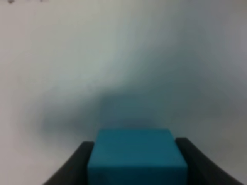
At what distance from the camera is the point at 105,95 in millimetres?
143

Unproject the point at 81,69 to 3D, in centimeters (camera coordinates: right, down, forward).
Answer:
(-2.6, -1.4, 14.1)

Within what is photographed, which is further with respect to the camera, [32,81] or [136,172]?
[32,81]

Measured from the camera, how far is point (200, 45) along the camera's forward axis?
0.426 ft

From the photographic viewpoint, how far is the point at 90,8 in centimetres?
13.3

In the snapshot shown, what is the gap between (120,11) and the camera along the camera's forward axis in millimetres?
130

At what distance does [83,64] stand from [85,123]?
36 millimetres

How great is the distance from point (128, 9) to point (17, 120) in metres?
0.096

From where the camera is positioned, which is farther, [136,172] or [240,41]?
[240,41]

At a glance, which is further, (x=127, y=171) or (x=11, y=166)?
(x=11, y=166)

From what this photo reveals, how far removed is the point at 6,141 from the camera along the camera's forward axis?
14.9 centimetres

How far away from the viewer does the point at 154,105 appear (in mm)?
141

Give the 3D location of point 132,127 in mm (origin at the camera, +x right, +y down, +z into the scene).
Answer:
(5, 22, 146)

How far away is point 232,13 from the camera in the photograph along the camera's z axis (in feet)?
0.416

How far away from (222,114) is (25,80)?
0.118m

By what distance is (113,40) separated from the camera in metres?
0.133

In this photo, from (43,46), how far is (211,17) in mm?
96
